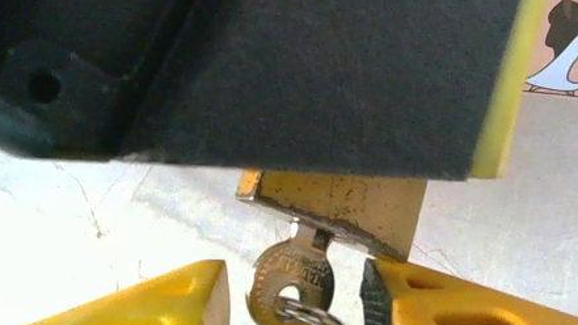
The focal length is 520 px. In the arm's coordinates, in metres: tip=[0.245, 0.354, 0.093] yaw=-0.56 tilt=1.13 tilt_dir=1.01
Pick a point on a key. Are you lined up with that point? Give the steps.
Key: pixel (294, 262)
Where the gripper would land if lowered vertically: (298, 287)
Error right in the image: about -0.001 m
Error up in the image: about -0.003 m
Image right, in the arm's axes = (cos(yaw), sin(yaw)) = (cos(-0.56), sin(-0.56)) = (0.847, -0.531)
Image up, in the arm's axes = (-sin(yaw), cos(yaw)) = (0.531, 0.847)
Move = error right * image right + error up * image up = -0.001 * (0.847, -0.531) + (-0.003) * (0.531, 0.847) = (-0.002, -0.002) m
Goal = tip + move = (0.245, 0.354) + (-0.002, -0.002) = (0.243, 0.352) m
Length of the move = sqrt((-0.002)^2 + (-0.002)^2) = 0.003 m
Lined up (within 0.02 m)? 0.003 < 0.02, so yes
